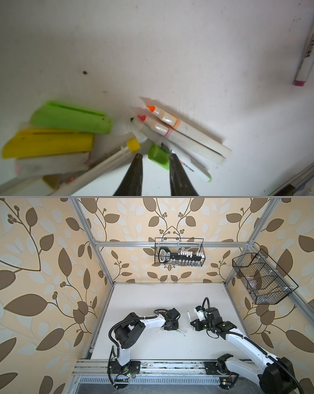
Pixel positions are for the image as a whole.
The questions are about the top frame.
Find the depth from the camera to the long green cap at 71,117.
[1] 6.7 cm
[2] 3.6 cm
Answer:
1
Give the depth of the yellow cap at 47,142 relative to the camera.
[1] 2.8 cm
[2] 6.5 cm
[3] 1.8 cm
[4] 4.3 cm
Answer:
2
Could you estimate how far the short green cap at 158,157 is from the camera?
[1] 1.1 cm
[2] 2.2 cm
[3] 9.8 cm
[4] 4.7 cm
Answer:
3
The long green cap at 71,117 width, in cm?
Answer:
1.5 cm.
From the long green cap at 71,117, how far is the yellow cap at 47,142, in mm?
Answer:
19 mm.
